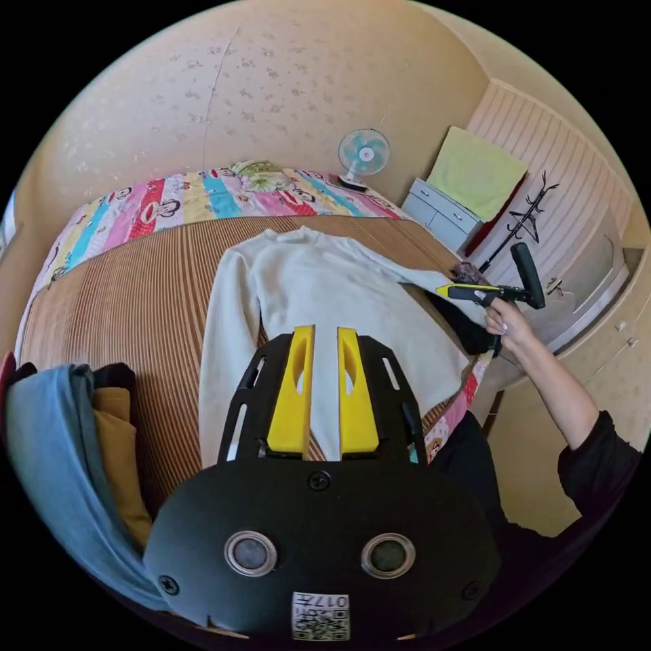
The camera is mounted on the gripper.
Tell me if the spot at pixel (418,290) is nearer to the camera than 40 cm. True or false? false
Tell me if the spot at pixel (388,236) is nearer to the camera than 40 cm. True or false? false
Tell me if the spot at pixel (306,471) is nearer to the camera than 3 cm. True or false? false
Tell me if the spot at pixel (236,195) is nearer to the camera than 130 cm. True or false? true
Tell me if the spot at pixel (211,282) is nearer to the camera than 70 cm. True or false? true
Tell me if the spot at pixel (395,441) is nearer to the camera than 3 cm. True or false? false
